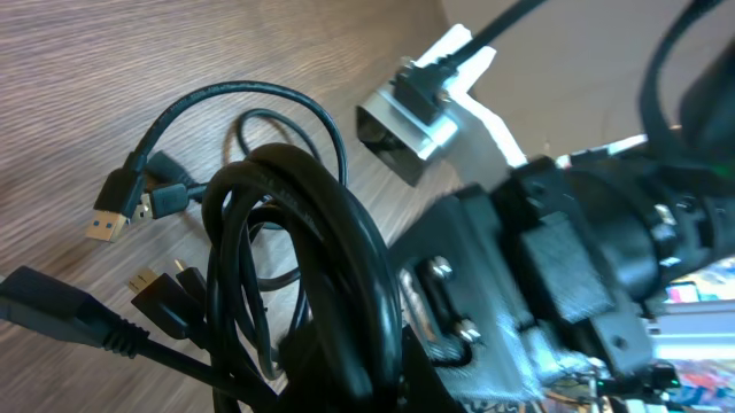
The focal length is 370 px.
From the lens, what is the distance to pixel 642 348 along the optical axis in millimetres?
97

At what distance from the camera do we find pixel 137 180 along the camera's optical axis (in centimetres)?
16.1

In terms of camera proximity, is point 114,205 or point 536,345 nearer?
point 536,345

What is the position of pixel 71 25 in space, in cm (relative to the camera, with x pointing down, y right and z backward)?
(-10.0, -16.2, -20.1)

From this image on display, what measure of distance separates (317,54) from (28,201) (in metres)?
0.281

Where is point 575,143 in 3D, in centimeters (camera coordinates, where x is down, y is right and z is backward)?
(-14.3, 46.5, -82.8)

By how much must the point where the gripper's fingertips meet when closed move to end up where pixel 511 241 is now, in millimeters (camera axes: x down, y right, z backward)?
(-23, 45, -18)

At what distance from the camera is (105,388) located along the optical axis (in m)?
0.182

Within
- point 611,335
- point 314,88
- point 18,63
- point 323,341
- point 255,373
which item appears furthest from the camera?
point 314,88

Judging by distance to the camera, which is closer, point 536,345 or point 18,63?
point 536,345

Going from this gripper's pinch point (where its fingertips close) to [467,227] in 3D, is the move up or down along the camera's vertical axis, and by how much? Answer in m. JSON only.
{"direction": "up", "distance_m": 0.028}

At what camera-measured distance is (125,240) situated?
203mm

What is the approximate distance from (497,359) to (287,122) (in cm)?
26.8

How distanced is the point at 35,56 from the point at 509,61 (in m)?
0.793

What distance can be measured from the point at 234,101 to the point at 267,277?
0.135 metres

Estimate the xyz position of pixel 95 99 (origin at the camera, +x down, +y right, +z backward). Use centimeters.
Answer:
(-6.0, -15.1, -20.4)

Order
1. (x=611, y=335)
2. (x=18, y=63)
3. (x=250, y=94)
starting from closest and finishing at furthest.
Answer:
(x=611, y=335)
(x=18, y=63)
(x=250, y=94)

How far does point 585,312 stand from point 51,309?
0.153 m

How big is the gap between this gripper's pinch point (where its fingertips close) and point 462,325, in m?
0.034

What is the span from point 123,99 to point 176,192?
0.073 meters

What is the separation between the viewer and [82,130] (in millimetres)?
196

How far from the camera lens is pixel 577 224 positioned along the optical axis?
4.15 inches

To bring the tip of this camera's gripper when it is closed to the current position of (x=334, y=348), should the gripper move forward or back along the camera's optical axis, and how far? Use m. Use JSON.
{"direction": "back", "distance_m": 0.025}

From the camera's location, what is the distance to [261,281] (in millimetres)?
263

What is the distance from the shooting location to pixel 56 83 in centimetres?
19.1

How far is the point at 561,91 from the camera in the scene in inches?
30.64

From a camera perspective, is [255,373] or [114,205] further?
[114,205]
